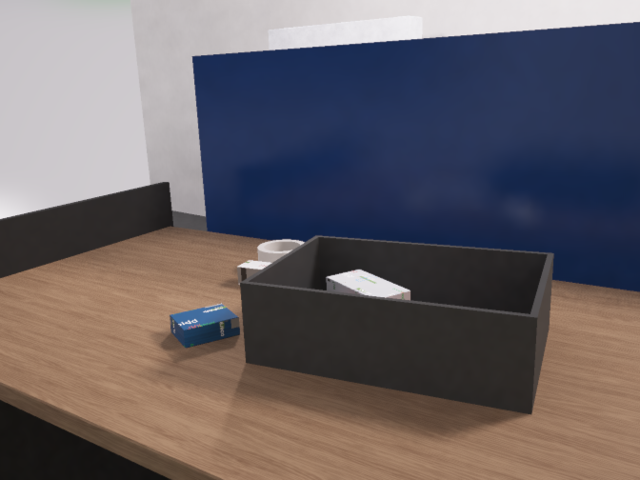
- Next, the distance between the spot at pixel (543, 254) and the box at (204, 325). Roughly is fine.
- Just about 51cm.
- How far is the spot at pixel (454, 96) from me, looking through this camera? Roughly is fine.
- Looks like 135cm.
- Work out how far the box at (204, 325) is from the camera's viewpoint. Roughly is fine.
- The box at (204, 325) sits about 93cm away.
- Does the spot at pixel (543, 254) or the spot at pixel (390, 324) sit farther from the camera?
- That's the spot at pixel (543, 254).
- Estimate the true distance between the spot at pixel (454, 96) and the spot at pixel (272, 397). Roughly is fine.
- Around 84cm.
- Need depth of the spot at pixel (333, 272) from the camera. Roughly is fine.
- About 107cm.
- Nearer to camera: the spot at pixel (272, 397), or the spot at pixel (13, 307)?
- The spot at pixel (272, 397) is nearer the lens.
